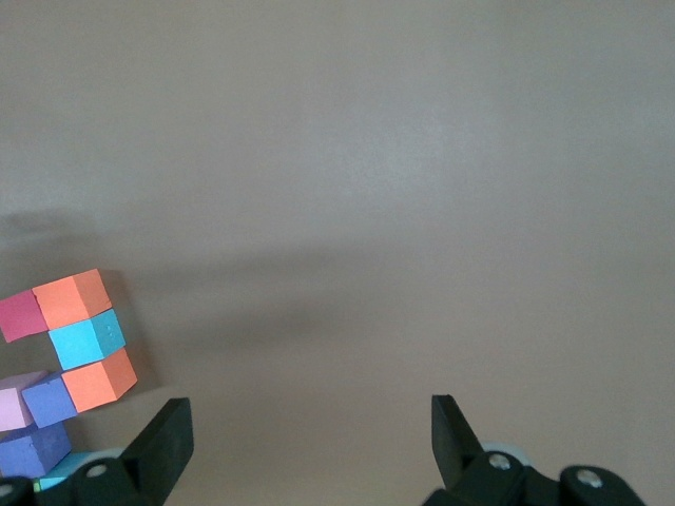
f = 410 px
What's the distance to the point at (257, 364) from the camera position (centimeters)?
61.8 centimeters

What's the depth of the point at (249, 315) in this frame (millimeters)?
608 millimeters

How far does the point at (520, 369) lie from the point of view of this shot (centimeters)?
62.1 centimeters

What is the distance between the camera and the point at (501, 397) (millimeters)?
627 millimeters

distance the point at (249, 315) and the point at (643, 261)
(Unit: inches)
23.3 inches

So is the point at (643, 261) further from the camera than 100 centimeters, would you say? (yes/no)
no

